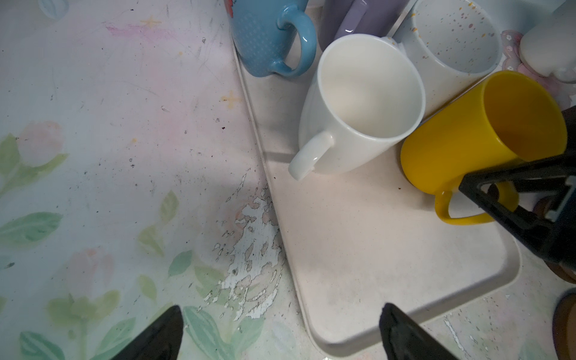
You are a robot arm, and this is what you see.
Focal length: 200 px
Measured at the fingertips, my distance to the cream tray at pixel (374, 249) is 16.3cm.
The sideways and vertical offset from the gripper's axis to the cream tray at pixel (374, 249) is 10.2cm to the right and 6.5cm down.
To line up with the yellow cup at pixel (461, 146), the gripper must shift right.
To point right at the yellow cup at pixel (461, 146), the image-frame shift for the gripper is up.
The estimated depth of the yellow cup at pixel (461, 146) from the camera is 17.3cm.
